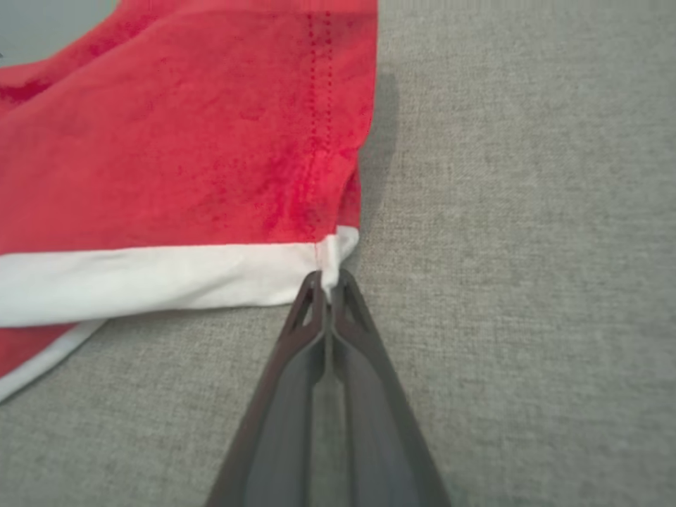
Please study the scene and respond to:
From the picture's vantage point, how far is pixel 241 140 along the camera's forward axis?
10.3 centimetres

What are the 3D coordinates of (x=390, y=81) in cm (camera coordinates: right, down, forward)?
(2.2, -7.4, 15.0)

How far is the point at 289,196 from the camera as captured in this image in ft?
0.351

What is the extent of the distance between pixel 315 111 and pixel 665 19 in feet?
0.513

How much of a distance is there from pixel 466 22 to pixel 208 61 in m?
0.128

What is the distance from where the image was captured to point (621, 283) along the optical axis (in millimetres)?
92

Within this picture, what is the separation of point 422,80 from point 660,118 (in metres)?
0.082

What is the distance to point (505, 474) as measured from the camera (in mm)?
78

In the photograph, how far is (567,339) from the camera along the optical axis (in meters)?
0.088

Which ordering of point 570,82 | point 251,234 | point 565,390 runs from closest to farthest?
1. point 565,390
2. point 251,234
3. point 570,82

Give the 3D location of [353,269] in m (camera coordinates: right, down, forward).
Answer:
(0.005, 0.005, 0.108)

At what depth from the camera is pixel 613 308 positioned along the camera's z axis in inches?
3.53

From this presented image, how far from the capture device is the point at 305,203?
0.104m

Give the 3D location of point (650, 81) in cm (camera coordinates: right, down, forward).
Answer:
(11.1, -6.1, 12.4)

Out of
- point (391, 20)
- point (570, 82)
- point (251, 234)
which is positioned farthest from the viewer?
point (391, 20)

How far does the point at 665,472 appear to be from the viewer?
73 millimetres

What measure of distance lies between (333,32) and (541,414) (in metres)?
0.112

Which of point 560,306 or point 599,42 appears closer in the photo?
point 560,306

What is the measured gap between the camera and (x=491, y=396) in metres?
0.086

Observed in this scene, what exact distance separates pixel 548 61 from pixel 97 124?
0.545 ft

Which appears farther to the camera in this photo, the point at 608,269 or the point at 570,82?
the point at 570,82

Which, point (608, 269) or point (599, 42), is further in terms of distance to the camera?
point (599, 42)

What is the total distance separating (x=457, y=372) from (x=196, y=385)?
7.3 cm
